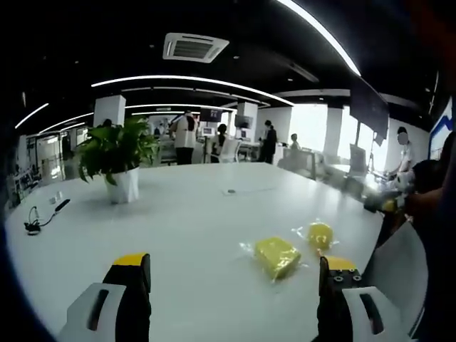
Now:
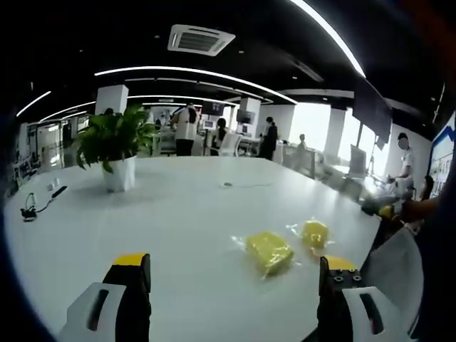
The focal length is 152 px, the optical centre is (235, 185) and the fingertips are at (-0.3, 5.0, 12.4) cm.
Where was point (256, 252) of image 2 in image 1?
[264, 257]
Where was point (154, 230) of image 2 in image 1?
[160, 240]
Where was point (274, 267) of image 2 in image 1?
[282, 270]
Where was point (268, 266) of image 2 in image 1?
[277, 270]
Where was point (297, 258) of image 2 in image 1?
[304, 260]
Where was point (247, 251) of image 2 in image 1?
[256, 256]
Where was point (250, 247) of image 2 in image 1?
[258, 253]
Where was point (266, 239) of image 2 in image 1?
[272, 243]
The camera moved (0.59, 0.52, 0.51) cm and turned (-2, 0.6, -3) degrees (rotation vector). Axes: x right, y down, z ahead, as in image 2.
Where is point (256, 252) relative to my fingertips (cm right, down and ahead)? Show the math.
Same point in image 1: (264, 257)
Lens distortion: small
Without the rotation = (264, 257) rotated by (2, -0.6, 3) degrees = (258, 252)
Parallax in x = 258 - 256 = 2 px, too small to triangulate
Estimated depth ≈ 27.6 cm
Right of the camera ≈ 4.1 cm
Down from the camera ≈ 13.1 cm
Offset = (right, down, depth) - fingertips = (4.1, 13.1, 27.6) - (-0.3, 5.0, 12.4) = (4.4, 8.1, 15.2) cm
Would the fingertips close on that exact spot? no
